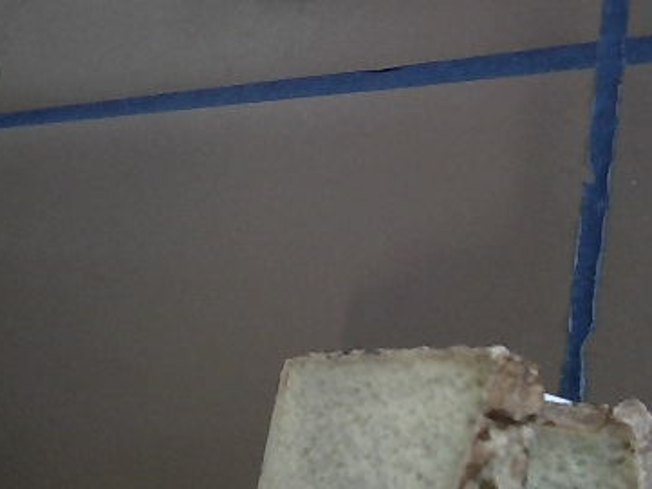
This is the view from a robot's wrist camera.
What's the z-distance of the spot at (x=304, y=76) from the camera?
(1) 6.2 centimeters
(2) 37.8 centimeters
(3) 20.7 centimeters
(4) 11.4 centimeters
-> (2)
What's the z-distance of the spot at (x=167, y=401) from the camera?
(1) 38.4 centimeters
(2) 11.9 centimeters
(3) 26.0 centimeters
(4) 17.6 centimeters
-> (1)
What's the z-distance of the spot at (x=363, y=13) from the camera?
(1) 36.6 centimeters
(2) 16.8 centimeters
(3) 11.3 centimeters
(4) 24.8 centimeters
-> (1)
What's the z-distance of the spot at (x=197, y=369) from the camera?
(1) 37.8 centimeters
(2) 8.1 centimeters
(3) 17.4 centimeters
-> (1)
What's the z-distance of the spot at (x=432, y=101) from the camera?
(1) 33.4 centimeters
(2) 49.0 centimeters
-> (1)
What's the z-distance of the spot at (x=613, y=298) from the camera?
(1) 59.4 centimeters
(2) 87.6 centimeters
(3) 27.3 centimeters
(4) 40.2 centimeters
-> (3)
